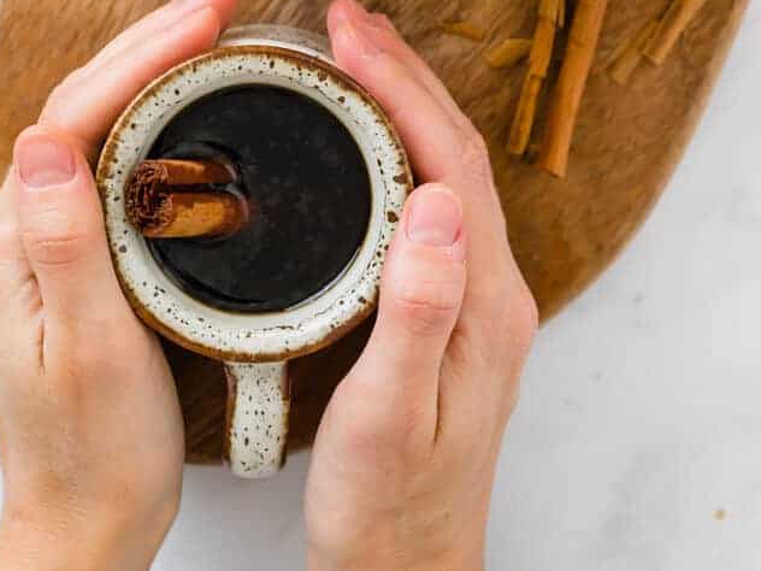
[request] What would a ruler say the small ceramic cup located at 245,330 is, lengthwise in millimetres?
[reply] 121 mm
[request] Jaw opening for the small ceramic cup located at 245,330 in millimetres?
[reply] 75 mm
[request] Please compute the straight-line distance between the cinnamon stick on board located at 576,71 and the small ceramic cup located at 245,330. (in millimetres)
[reply] 126 mm
[request] how far away is the cinnamon stick on board located at 576,71 from the camera in this shot
(in millimetres)
[reply] 581 mm
